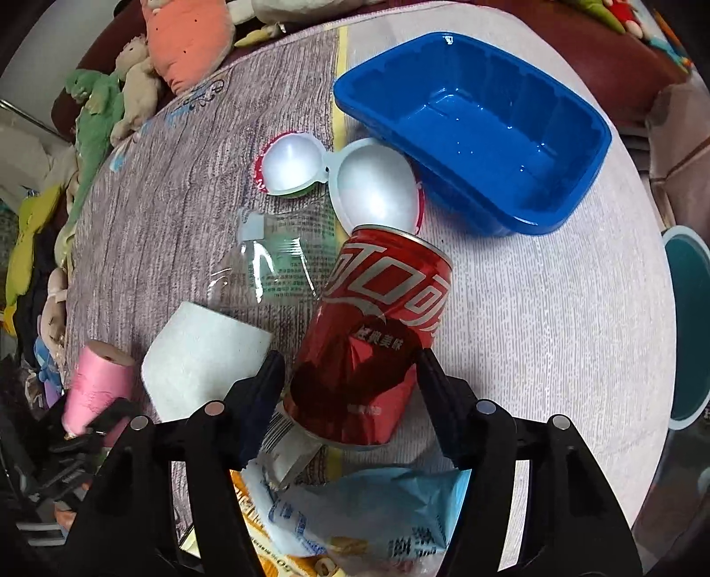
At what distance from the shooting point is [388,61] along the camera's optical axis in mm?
128

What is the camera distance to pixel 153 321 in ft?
0.72

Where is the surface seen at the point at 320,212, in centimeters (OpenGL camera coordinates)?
(-2.0, 4.9, -17.6)

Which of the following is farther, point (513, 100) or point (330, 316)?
point (513, 100)

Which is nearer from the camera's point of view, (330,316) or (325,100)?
(330,316)

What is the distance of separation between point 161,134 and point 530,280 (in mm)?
514

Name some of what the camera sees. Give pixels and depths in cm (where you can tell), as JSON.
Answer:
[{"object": "dented red cola can", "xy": [372, 333], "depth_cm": 10.1}, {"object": "blue tray", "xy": [572, 195], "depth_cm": 8.2}, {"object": "clear plastic wrapper", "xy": [275, 266]}, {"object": "teal bin", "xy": [687, 328]}]

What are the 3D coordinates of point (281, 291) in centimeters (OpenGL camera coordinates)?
(-4.0, -0.3, -15.5)

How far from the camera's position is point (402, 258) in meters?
0.10

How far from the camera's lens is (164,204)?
0.842ft

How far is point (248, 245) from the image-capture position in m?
0.15

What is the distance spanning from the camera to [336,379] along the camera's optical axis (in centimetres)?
9.7

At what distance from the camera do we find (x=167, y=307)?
21.6 cm

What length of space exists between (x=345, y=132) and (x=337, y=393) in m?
0.19

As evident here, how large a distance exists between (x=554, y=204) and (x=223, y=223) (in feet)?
0.76

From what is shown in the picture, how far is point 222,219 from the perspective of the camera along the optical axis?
8.42 inches

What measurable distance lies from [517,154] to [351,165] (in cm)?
11.6

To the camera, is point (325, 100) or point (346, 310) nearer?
point (346, 310)
